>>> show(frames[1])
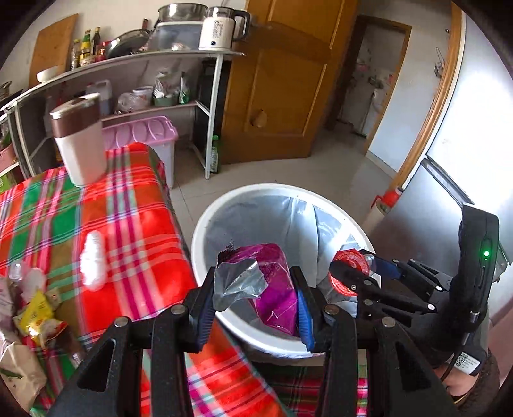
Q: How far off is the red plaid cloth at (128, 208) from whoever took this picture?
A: about 0.218 m
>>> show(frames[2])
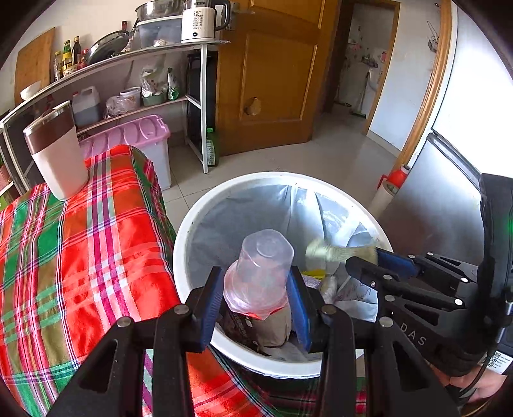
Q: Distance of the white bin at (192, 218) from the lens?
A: about 0.198 m
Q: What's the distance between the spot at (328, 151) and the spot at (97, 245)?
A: about 1.634 m
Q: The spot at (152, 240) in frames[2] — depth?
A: about 0.183 m
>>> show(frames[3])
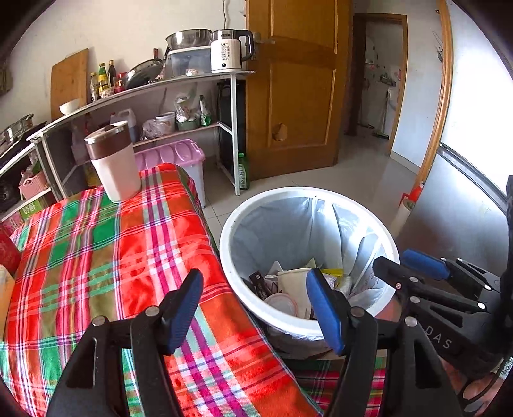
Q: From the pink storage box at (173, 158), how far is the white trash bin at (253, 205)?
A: about 0.780 m
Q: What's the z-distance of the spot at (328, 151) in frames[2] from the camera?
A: about 1.467 m
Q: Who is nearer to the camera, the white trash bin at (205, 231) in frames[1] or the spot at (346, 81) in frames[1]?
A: the white trash bin at (205, 231) in frames[1]
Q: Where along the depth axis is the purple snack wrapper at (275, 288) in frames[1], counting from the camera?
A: about 0.102 m
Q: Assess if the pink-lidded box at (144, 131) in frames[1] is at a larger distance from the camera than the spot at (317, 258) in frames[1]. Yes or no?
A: yes
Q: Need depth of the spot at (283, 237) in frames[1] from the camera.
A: about 0.338 m
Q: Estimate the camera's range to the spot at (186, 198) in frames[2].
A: about 0.931 m
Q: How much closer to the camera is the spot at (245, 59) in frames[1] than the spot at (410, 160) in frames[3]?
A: 0.912 m
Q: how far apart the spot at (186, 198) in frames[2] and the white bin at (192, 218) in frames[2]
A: about 0.788 m
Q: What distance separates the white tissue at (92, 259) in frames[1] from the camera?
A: about 0.134 m
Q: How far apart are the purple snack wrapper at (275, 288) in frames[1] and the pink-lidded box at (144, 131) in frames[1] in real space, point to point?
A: about 0.985 m
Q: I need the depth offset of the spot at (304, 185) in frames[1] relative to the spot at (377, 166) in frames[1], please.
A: about -0.736 m
